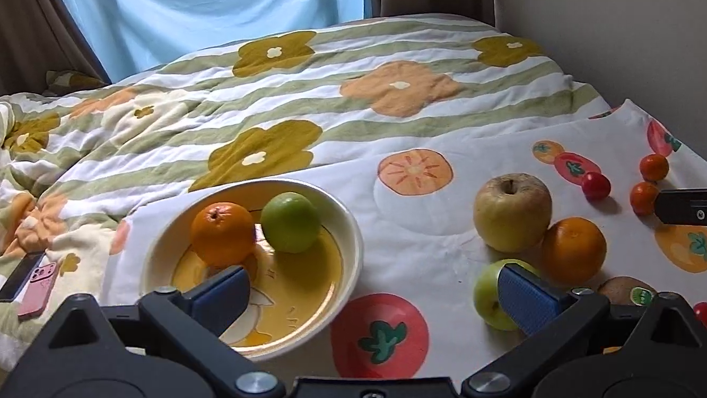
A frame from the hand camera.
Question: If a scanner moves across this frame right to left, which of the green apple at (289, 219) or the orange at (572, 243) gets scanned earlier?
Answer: the orange

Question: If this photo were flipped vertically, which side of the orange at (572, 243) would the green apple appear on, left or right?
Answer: left

